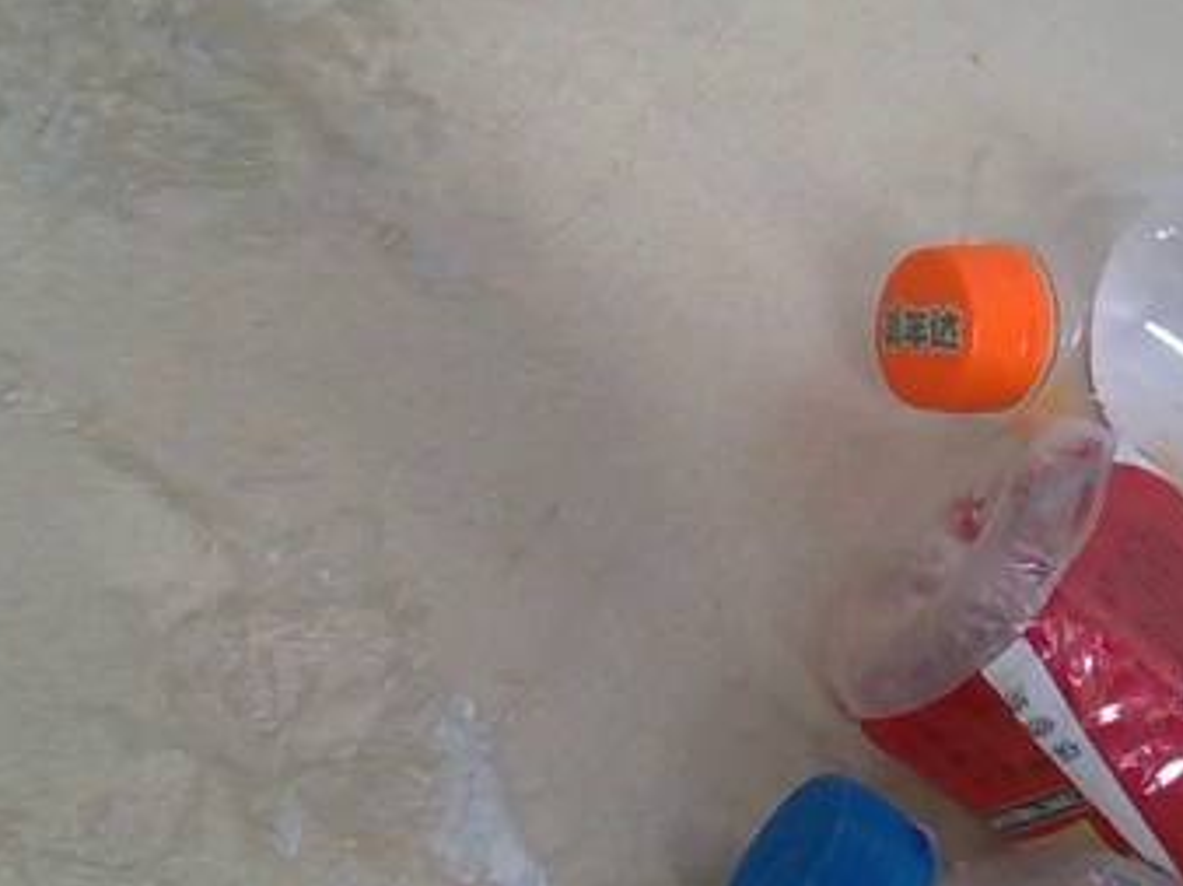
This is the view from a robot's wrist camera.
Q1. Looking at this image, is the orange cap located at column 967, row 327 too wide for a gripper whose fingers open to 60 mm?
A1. No

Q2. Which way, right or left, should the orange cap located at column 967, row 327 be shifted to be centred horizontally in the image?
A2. left

